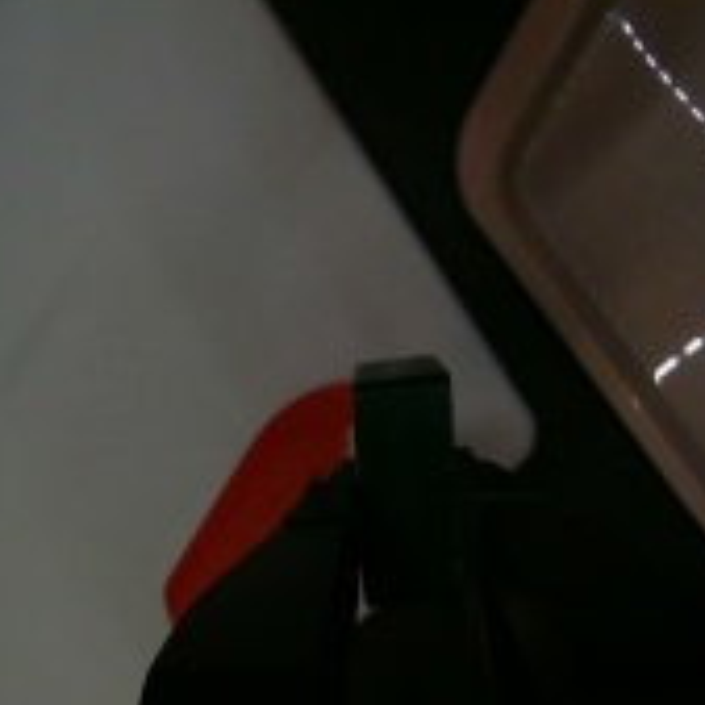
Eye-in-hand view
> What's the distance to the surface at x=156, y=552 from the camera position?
25.7 centimetres
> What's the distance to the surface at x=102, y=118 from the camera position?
24.8 centimetres
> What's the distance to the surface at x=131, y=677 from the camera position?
26.6 centimetres
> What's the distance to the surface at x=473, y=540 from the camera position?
11.6 centimetres
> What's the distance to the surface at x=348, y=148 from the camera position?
22.5 centimetres
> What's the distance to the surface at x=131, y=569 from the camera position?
26.1 centimetres
